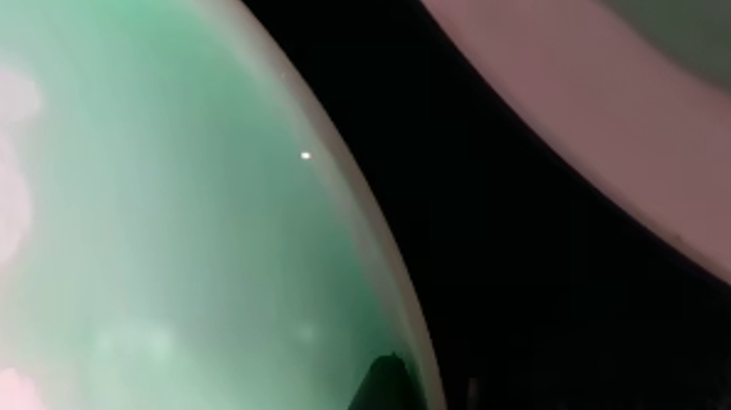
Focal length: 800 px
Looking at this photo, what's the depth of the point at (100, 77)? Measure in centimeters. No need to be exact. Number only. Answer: 10
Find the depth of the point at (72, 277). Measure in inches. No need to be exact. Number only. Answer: 4
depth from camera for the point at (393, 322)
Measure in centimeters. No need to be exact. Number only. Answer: 10
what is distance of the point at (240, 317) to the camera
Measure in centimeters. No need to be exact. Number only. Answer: 11
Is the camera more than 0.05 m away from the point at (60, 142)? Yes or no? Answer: Yes
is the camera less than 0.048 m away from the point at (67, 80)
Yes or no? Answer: No
